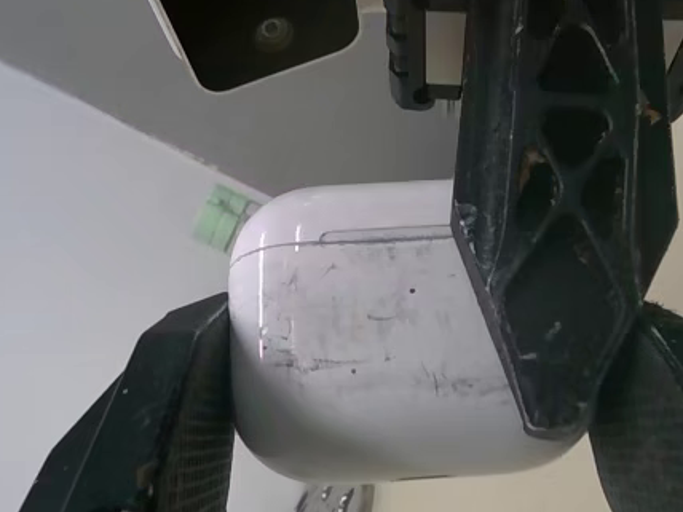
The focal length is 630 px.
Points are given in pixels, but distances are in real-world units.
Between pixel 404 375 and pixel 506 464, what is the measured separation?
0.02 meters

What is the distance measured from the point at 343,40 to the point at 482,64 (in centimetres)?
6.3

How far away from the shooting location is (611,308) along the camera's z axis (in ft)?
0.24

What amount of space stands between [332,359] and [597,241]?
36mm

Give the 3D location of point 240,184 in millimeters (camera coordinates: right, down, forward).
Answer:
(-143, -101, 895)

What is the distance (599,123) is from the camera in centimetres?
7.8

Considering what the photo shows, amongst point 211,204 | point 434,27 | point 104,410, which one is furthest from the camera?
point 211,204

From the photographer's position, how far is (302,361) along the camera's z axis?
83 mm

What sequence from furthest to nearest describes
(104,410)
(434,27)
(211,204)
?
(211,204)
(434,27)
(104,410)

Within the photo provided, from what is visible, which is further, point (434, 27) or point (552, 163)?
point (434, 27)

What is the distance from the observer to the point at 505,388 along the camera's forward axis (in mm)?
79

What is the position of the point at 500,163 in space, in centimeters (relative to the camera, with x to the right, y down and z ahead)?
(2.0, -1.2, 7.9)

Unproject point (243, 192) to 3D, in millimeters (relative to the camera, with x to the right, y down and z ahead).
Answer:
(-135, -88, 873)

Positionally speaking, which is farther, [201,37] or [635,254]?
[201,37]

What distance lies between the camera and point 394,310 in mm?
84

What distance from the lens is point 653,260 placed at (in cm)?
7.5

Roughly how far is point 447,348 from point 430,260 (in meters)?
0.01

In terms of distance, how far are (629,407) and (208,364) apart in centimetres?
5.3

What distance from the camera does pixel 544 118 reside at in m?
0.08

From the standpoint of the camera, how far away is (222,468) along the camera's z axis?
85 millimetres

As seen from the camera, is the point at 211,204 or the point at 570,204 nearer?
the point at 570,204

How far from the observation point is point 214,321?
0.09 metres

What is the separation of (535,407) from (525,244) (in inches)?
0.76
